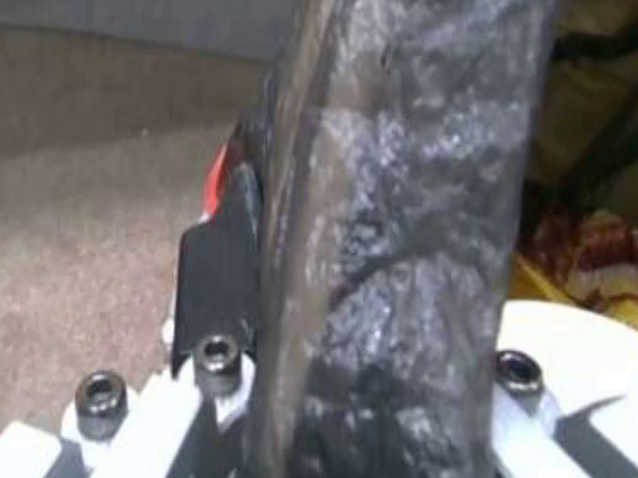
measured depth of the surface at x=87, y=20: 54.4 cm
measured depth of the surface at x=59, y=51: 54.6 cm
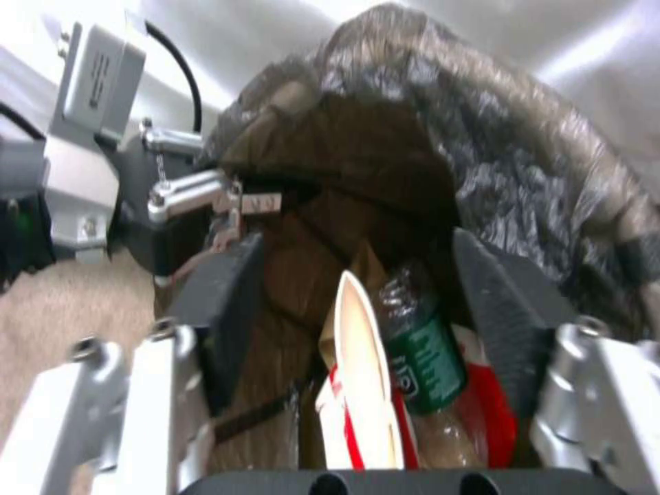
measured depth of the surface at x=152, y=240: 22.8 cm
measured depth of the surface at x=194, y=244: 25.2 cm
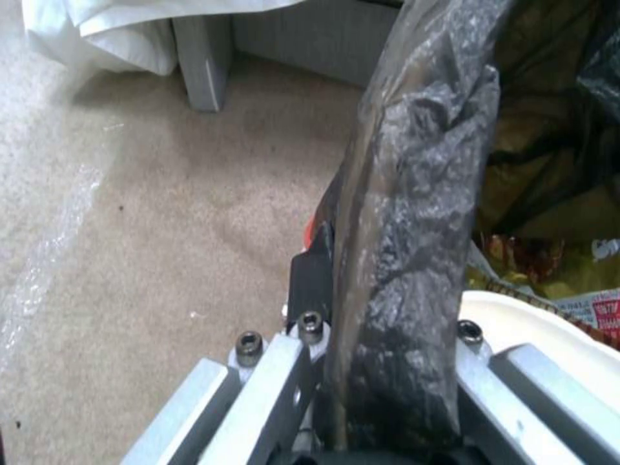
measured depth of the surface at x=208, y=66: 51.3 cm
measured depth of the surface at x=218, y=135: 55.9 cm
